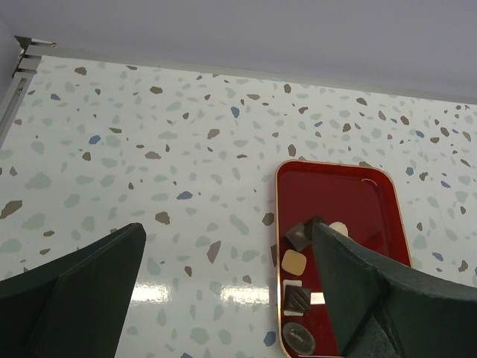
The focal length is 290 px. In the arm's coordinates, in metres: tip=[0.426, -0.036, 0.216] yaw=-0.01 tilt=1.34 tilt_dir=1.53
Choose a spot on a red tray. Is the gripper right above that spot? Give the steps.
Red tray: at (352, 195)
Where the gripper would land: (212, 288)
Offset right in the picture: about 0.189 m
Offset up in the picture: about 0.124 m
Picture right, in the arm's axes = (cos(yaw), sin(yaw)) = (cos(-0.01), sin(-0.01)) = (1.000, -0.010)
Picture up, in the arm's axes = (-sin(yaw), cos(yaw)) = (0.010, 1.000)
Move = offset right * picture right + offset up * picture up = 0.189 * (1.000, -0.010) + 0.124 * (0.010, 1.000) = (0.190, 0.122) m
Target = tip + move = (0.426, -0.036) + (0.190, 0.122) = (0.616, 0.086) m
Length of the move = sqrt(0.190^2 + 0.122^2) = 0.226 m
Lined up (within 0.02 m)? 0.226 >= 0.02, so no
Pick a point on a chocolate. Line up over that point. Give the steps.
Chocolate: at (297, 296)
Where the gripper would land: (212, 288)
Offset right in the picture: about 0.089 m
Offset up in the picture: about -0.011 m
Picture right, in the arm's axes = (cos(yaw), sin(yaw)) = (cos(-0.01), sin(-0.01)) = (1.000, -0.010)
Picture up, in the arm's axes = (-sin(yaw), cos(yaw)) = (0.010, 1.000)
Move = offset right * picture right + offset up * picture up = 0.089 * (1.000, -0.010) + (-0.011) * (0.010, 1.000) = (0.089, -0.012) m
Target = tip + move = (0.426, -0.036) + (0.089, -0.012) = (0.515, -0.048) m
Length of the move = sqrt(0.089^2 + (-0.012)^2) = 0.090 m
Already lined up (within 0.02 m)? 0.090 >= 0.02, so no
